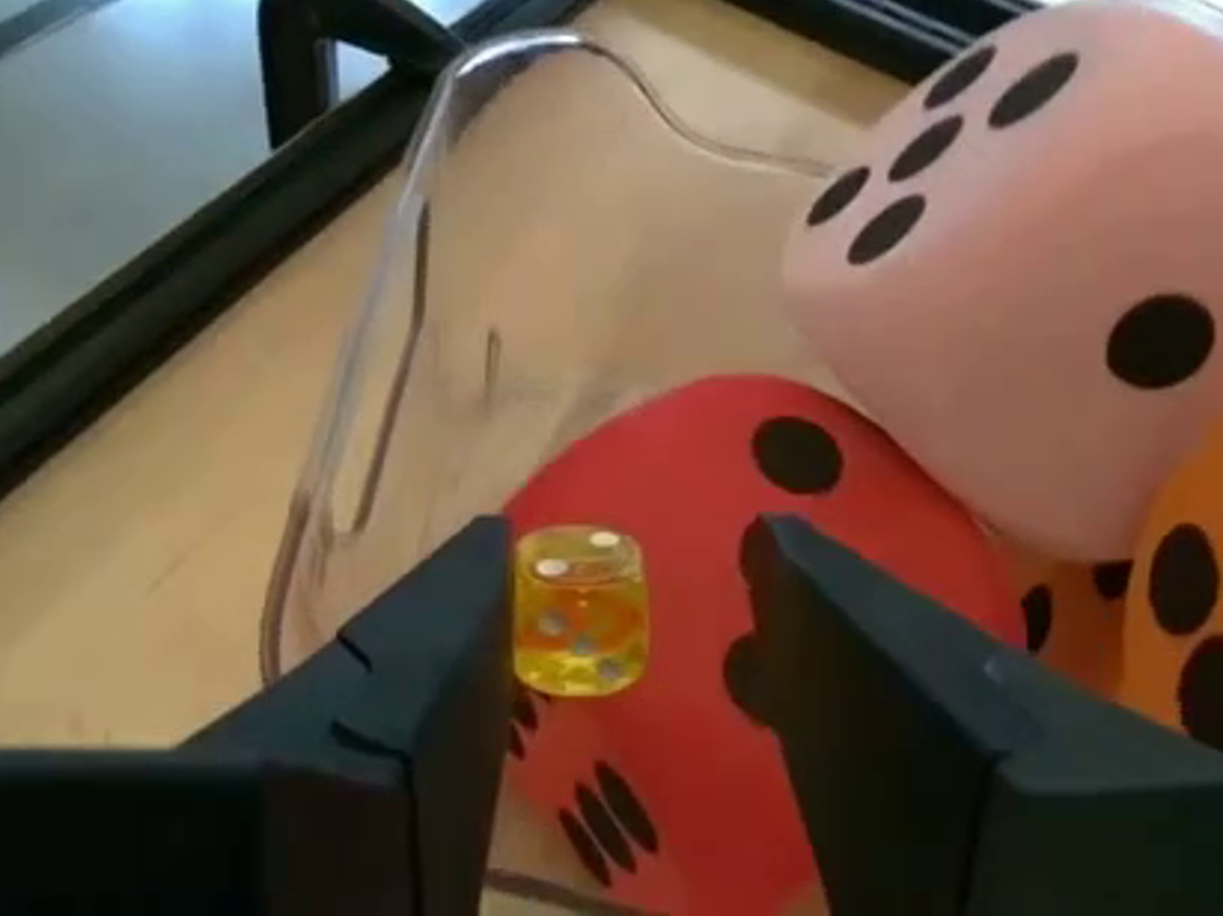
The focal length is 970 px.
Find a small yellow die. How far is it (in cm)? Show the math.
Position in the image: (581, 611)
Opposite edges: (580, 524), (580, 697)
Apparent span = 697 - 524 = 173 px
Actual span ~ 2.1 cm
Depth = focal length * actual span / apparent span = 970 * 2.1 / 173 = 11.8 cm
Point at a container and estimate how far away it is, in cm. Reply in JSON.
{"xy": [394, 355], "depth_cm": 29.2}
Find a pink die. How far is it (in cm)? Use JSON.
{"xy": [1093, 200], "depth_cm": 15.6}
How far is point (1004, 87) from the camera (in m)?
0.175
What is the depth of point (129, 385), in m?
0.266
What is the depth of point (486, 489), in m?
0.268
